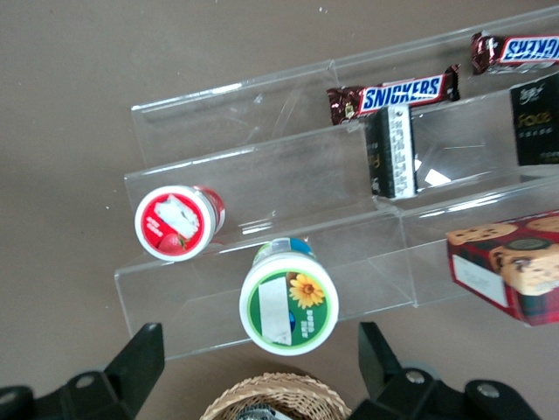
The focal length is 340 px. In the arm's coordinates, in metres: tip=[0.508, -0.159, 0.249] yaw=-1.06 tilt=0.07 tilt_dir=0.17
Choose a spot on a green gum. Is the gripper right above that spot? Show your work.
Green gum: pixel (288, 300)
Where the gripper would land: (264, 305)
Error right in the image ≈ 0.013 m
Error up in the image ≈ 0.002 m
Image right, in the arm's axes = (cos(yaw), sin(yaw)) = (cos(-1.06), sin(-1.06)) = (0.489, -0.872)
Image up, in the arm's axes = (-sin(yaw), cos(yaw)) = (0.872, 0.489)
Move = error right × image right + error up × image up = 0.013 × (0.489, -0.872) + 0.002 × (0.872, 0.489) = (0.008, -0.010) m
New position = tip + move = (0.508, -0.159) + (0.008, -0.010) = (0.516, -0.169) m
Length of the move = √(0.008² + (-0.010)²) = 0.013 m
Lined up (within 0.02 m)? 0.013 < 0.02, so yes
